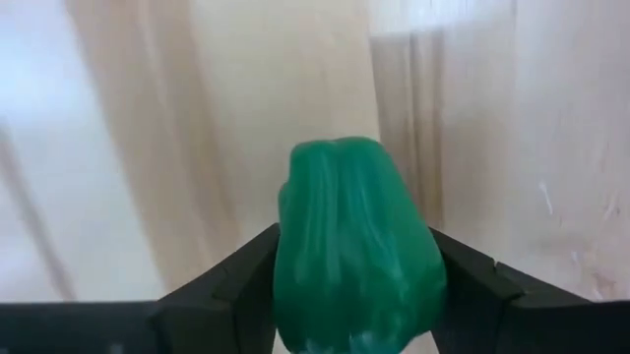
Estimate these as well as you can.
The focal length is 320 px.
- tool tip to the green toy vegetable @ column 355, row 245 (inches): 1.5
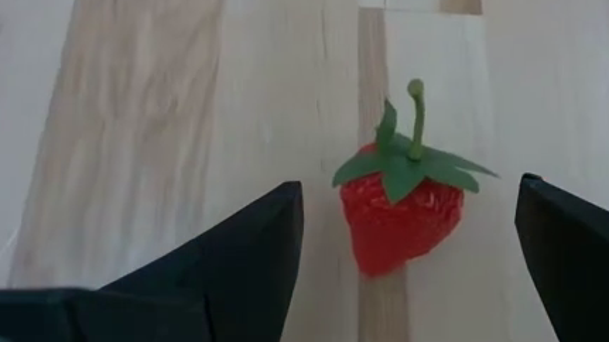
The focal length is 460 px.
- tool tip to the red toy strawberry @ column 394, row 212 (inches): 0.2
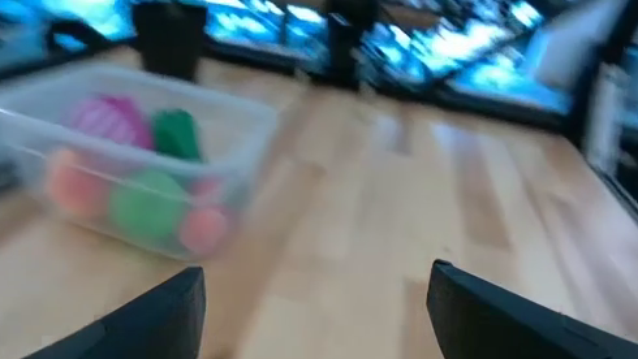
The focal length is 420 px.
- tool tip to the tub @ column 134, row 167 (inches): 6.6
